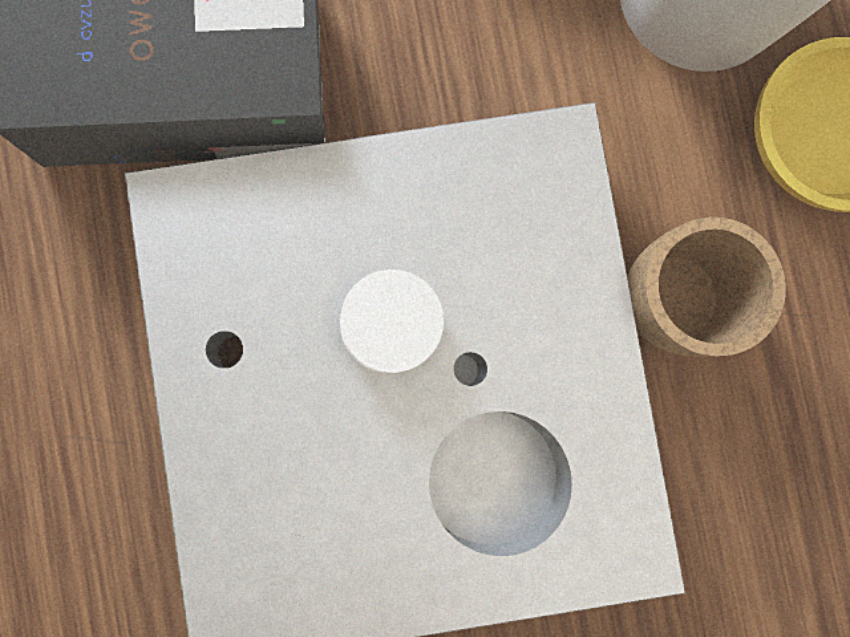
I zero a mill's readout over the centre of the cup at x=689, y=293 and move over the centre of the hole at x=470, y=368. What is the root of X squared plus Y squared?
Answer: 3.6 inches
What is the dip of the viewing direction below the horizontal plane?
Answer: 83 degrees
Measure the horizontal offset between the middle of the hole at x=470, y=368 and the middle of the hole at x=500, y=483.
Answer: 1.7 inches
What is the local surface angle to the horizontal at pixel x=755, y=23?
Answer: 89 degrees
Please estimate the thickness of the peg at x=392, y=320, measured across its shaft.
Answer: 1.4 inches
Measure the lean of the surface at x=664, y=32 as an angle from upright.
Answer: 2 degrees
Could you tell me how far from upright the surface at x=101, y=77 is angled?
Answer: 90 degrees
